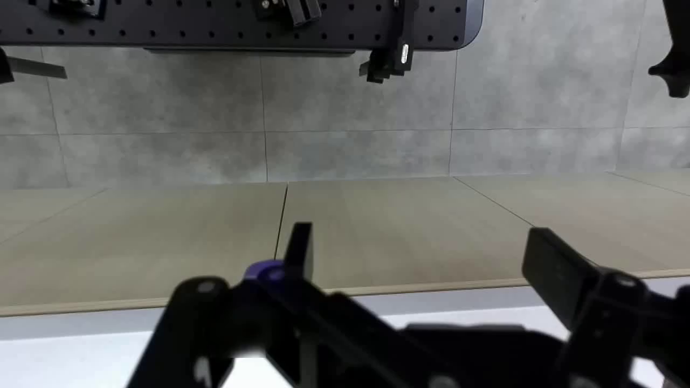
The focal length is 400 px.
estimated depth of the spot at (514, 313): 0.455 meters.
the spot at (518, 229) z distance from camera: 0.773 meters.
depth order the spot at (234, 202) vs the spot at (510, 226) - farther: The spot at (234, 202).
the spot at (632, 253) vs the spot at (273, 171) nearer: The spot at (632, 253).
